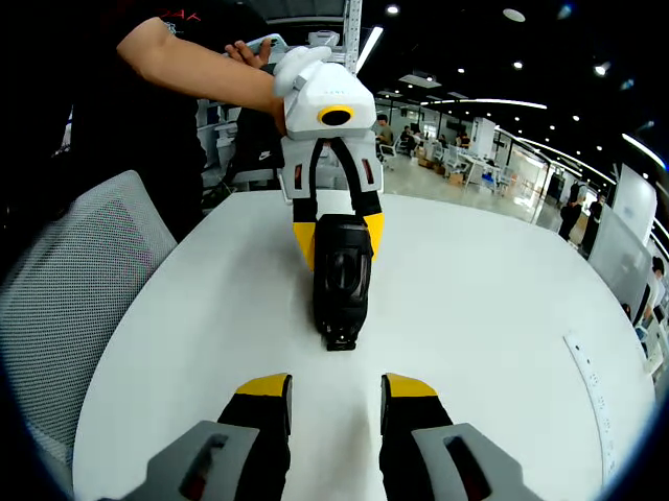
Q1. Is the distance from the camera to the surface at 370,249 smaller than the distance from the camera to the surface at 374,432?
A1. No

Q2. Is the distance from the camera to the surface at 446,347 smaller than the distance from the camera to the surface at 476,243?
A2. Yes

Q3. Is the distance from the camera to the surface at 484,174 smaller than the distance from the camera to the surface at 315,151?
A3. No

